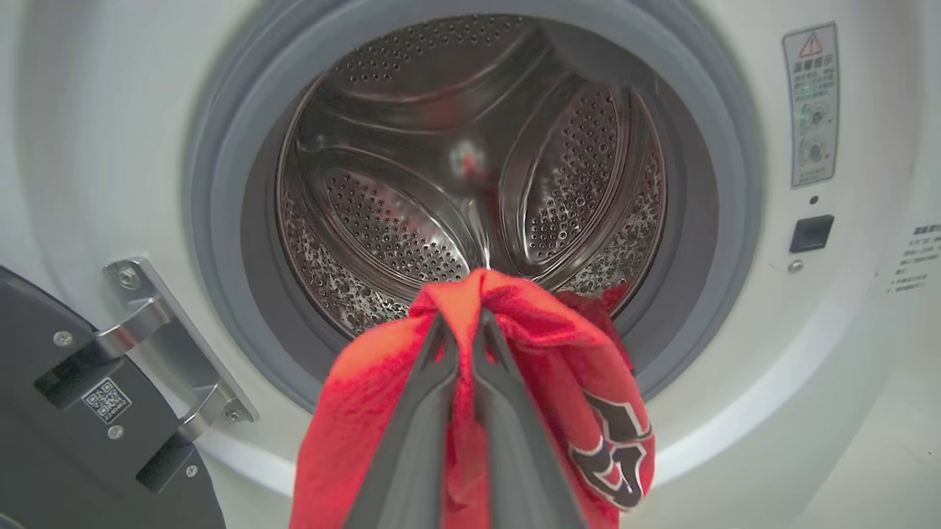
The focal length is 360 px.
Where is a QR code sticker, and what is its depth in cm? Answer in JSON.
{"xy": [106, 399], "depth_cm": 17.5}
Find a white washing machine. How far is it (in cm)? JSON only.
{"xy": [194, 111], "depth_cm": 15.8}
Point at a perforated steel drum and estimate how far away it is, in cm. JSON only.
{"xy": [472, 160], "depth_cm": 47.6}
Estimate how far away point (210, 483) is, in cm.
22.4
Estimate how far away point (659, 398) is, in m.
0.254
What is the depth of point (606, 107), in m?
0.456
